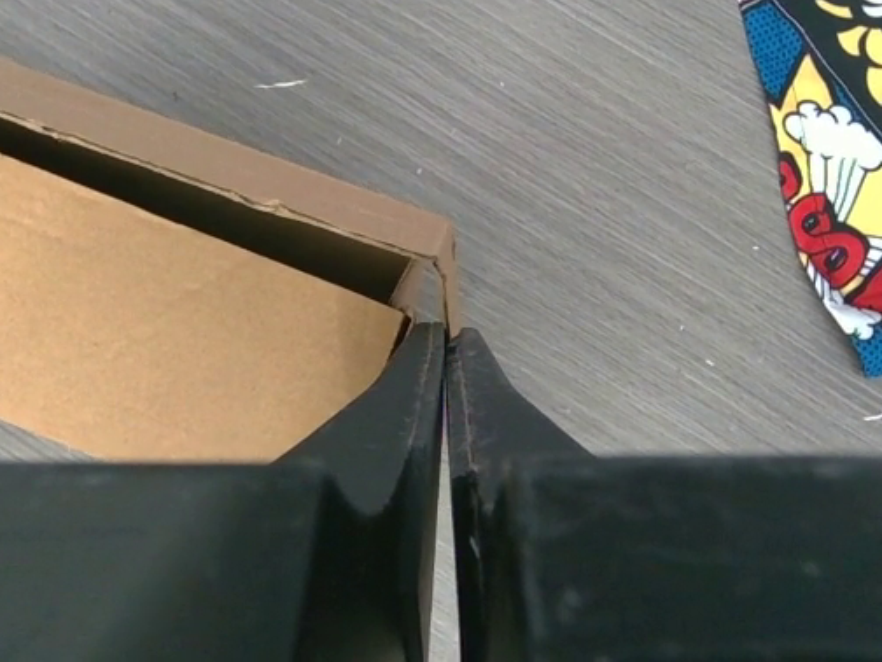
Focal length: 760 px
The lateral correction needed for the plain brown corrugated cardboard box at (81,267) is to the left.
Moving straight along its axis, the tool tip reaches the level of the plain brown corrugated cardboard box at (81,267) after 32 millimeters.
